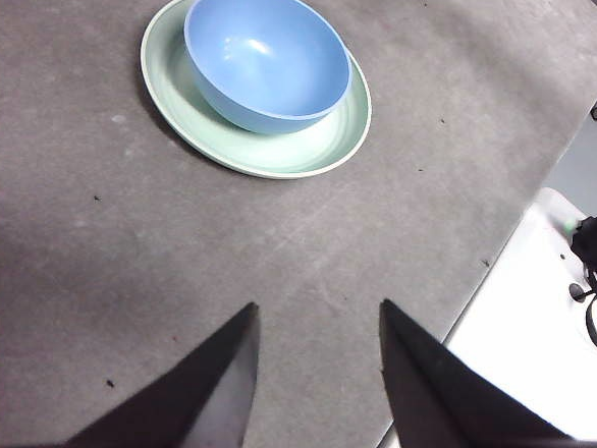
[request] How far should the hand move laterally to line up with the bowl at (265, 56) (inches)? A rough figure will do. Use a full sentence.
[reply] Compared with the fingertips, the bowl at (265, 56) sits off to the side by 2 inches left.
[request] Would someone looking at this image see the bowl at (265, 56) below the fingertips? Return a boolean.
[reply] False.
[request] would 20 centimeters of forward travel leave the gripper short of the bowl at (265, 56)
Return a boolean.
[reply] true
